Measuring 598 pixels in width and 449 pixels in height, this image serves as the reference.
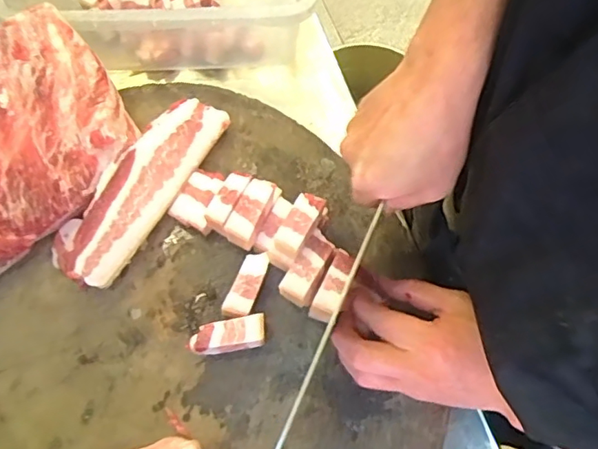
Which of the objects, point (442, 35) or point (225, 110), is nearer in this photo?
point (442, 35)

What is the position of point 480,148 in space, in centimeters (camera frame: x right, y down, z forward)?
(10.4, -4.4, 31.6)

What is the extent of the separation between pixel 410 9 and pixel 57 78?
58.62 inches

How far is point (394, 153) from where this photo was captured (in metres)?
0.348

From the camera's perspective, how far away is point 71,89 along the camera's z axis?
0.466 meters

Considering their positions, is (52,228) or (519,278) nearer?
(519,278)

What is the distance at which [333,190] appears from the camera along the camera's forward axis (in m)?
0.488

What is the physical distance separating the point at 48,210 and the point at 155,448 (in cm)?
20.6

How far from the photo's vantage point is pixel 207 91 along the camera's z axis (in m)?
0.530

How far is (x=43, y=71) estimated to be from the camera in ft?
1.517

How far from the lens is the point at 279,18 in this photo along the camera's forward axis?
1.749 ft

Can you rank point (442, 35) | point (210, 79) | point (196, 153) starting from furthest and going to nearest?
point (210, 79) → point (196, 153) → point (442, 35)

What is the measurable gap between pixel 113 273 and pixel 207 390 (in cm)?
12.0

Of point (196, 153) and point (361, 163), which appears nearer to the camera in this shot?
point (361, 163)

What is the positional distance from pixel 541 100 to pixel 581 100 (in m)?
0.023

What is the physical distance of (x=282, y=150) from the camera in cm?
50.4

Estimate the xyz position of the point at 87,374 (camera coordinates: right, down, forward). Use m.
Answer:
(-0.168, 0.120, 0.439)

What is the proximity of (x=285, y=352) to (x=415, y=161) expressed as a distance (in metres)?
0.190

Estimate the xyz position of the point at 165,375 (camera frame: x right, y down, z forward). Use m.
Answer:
(-0.106, 0.120, 0.438)

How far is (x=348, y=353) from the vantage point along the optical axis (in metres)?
0.371

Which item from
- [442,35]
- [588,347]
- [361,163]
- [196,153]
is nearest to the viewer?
[588,347]

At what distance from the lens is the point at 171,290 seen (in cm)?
46.4

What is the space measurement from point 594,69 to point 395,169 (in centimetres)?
13.3
